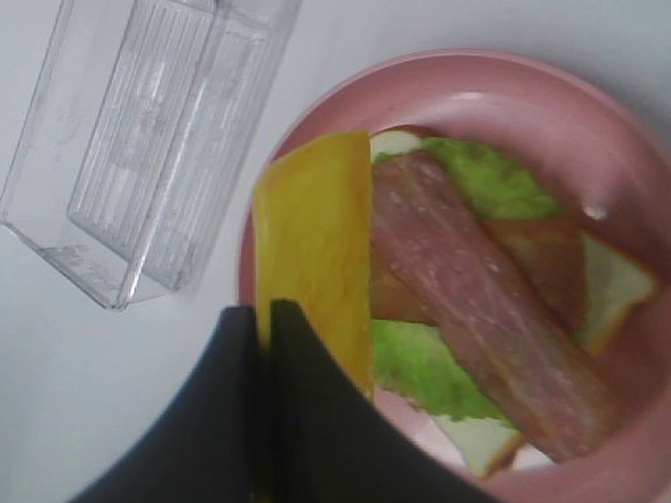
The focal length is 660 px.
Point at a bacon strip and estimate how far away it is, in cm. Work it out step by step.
Location: (500, 332)
Endpoints: (444, 339), (523, 277)
Apparent size = sqrt((523 - 444)^2 + (339 - 277)^2) = 100 px
True size: about 4.2 cm
Distance from the camera = focal length * true size / apparent size = 660 * 4.2 / 100 = 27.7 cm
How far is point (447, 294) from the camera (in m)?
0.27
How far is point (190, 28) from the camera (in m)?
0.41
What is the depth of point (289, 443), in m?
0.08
